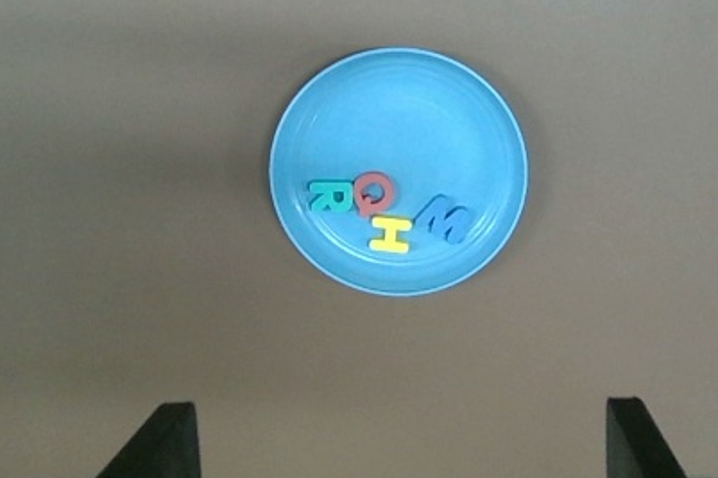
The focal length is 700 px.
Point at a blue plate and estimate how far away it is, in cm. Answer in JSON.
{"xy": [400, 167], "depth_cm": 55.1}
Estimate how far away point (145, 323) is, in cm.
58.2
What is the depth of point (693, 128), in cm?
55.2
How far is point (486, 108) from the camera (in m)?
0.535
